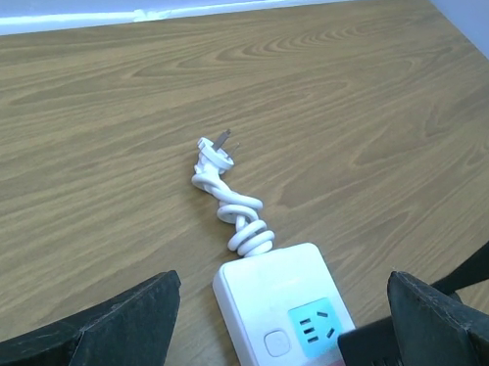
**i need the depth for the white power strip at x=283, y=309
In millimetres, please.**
250

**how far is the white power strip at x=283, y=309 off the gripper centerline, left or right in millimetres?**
left: 4

